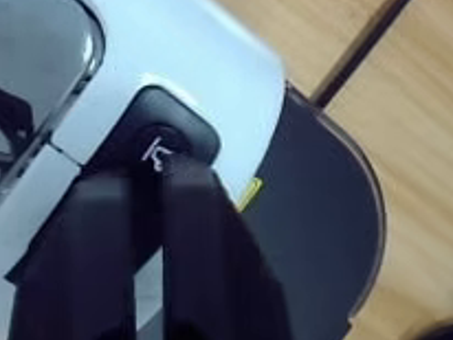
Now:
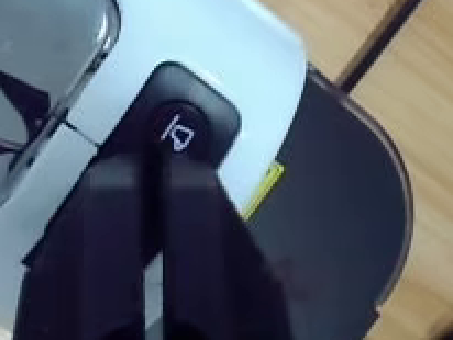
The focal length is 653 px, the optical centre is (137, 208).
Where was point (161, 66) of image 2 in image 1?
[144, 90]
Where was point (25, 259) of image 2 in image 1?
[8, 275]
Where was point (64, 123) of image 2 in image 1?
[49, 144]
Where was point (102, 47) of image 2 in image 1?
[87, 70]
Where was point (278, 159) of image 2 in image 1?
[257, 174]
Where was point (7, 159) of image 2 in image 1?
out of view
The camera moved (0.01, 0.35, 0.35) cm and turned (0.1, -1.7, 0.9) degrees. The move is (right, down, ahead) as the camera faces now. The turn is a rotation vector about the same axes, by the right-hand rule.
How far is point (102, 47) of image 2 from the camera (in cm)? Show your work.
Match in image 1: (87, 70)
Lens distortion: small
With the camera's turn undone = (87, 70) rotated by (-0.1, 1.7, -0.9) degrees = (104, 72)
Disparity in y = 72 - 47 = 25 px
Pixels from centre = 72 - 208 = -136 px
Depth = (focal length × move down - pixels from centre × move ahead) / disparity = (653 × 0.35 - (-136) × 0.35) / 25 = (228.55 - (-47.6)) / 25 = 276.15 / 25 = 11.0 cm
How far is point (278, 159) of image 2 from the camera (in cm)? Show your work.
Match in image 1: (257, 174)
Lens distortion: small
With the camera's turn undone = (257, 174) rotated by (-0.1, 1.7, -0.9) degrees = (277, 173)
Disparity in y = 173 - 159 = 14 px
Pixels from centre = 173 - 208 = -35 px
Depth = (focal length × move down - pixels from centre × move ahead) / disparity = (653 × 0.35 - (-35) × 0.35) / 14 = (228.55 - (-12.25)) / 14 = 240.8 / 14 = 17.2 cm
